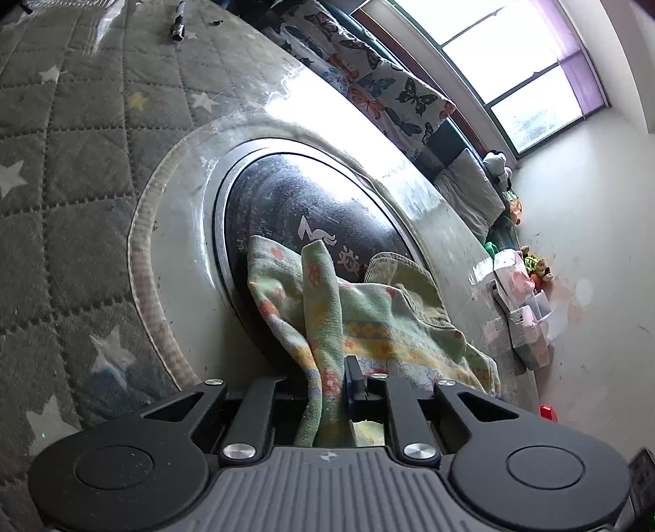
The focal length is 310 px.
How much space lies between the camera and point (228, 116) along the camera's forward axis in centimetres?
22.6

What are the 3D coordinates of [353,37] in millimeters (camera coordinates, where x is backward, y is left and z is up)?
(-1379, -140, 1288)

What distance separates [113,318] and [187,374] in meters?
0.041

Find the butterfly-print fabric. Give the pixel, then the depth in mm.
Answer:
(369, 87), 1557 mm

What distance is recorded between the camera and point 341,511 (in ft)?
0.132

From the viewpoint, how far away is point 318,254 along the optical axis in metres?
0.162

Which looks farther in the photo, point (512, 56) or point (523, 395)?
point (512, 56)

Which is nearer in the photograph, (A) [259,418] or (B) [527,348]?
(A) [259,418]

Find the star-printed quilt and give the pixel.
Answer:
[57, 162]

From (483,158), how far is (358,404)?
2.523m

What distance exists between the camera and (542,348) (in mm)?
490

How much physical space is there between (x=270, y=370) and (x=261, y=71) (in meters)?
0.327

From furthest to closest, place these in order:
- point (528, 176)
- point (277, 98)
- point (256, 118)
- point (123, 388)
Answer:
point (528, 176) > point (277, 98) > point (256, 118) > point (123, 388)

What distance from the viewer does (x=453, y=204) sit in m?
1.900

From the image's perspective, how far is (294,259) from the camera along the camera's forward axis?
188 millimetres

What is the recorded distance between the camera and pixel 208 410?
75 mm

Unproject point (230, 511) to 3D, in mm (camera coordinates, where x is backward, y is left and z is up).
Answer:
(-38, 17, -42)

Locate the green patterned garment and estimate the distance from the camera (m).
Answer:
(369, 316), 0.195 m

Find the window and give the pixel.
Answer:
[515,70]

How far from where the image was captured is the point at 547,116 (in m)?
2.233

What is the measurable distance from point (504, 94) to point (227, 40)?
2923 millimetres

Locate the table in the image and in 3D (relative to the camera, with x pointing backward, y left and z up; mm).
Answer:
[182, 253], at (-147, 75, 7)

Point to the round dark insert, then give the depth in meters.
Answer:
(294, 203), 0.235 meters
